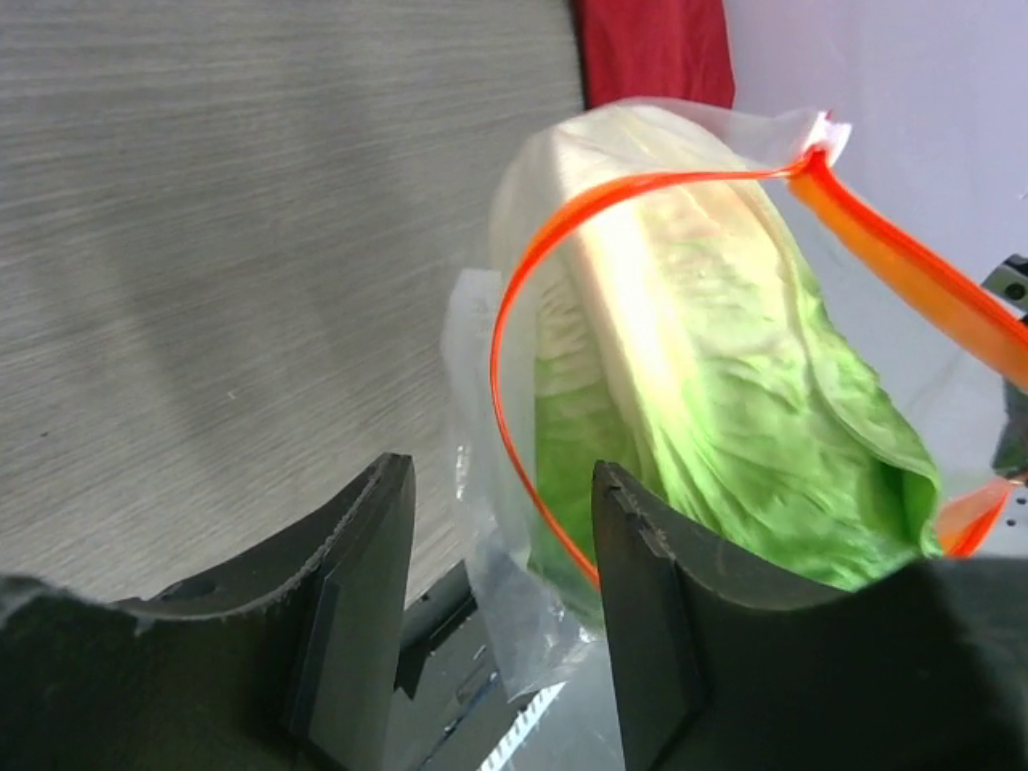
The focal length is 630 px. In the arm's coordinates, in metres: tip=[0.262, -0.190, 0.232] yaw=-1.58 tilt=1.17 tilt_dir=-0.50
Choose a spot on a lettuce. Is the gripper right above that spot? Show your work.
Lettuce: at (707, 403)
Going straight down, the gripper lands at: (151, 447)
Gap right in the image ≈ 0.043 m
Gap up in the image ≈ 0.015 m
Image right, in the arm's axes = (cos(yaw), sin(yaw)) = (cos(-1.58), sin(-1.58)) = (-0.009, -1.000)
Image up, in the arm's axes = (-sin(yaw), cos(yaw)) = (1.000, -0.009)
Move = gap right × image right + gap up × image up = 0.043 × (-0.009, -1.000) + 0.015 × (1.000, -0.009) = (0.015, -0.043) m
Target = tip + move = (0.262, -0.190) + (0.015, -0.043) = (0.277, -0.233) m
Distance to move = √(0.015² + (-0.043)²) = 0.046 m
Lined up (within 0.02 m)? 0.046 ≥ 0.02, so no
